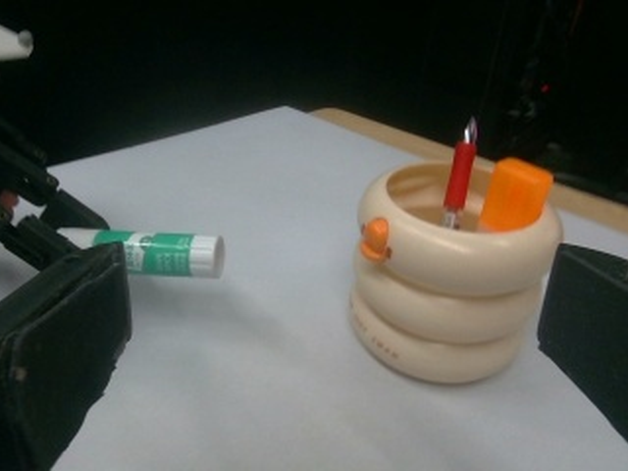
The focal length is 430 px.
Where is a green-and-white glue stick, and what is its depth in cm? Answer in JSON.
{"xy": [163, 254], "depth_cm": 23.4}
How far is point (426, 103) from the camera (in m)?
1.530
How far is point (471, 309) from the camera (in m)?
0.204
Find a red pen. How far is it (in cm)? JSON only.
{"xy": [466, 148], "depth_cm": 24.3}
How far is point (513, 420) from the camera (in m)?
0.221
